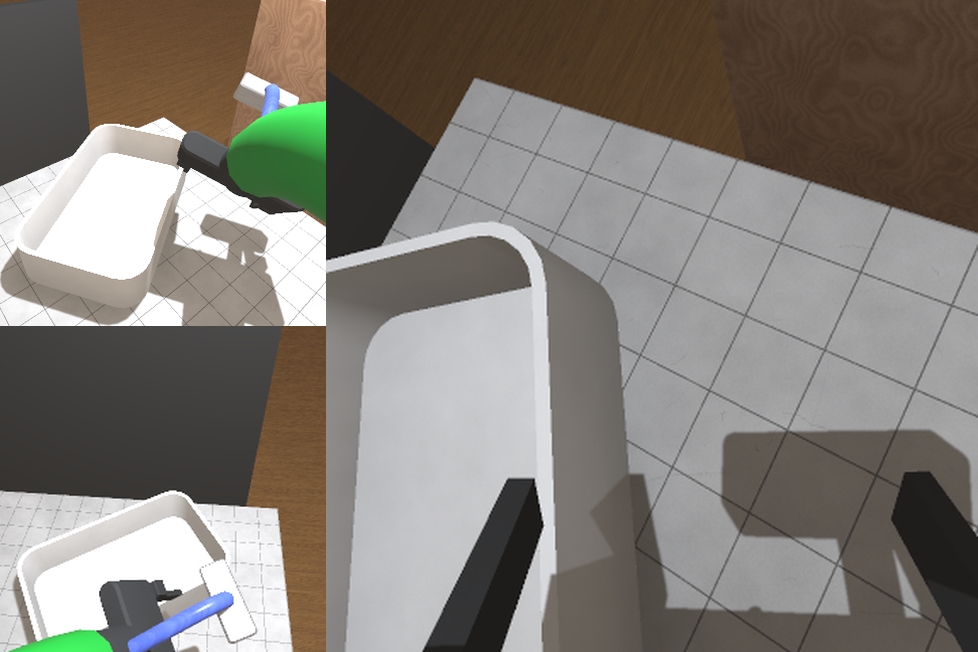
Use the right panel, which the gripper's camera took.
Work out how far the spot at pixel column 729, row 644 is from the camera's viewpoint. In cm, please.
16.9
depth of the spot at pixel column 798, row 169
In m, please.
0.715
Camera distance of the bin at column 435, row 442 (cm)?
23.3
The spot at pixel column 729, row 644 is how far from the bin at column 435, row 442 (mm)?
172
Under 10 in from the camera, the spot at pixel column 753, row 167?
yep
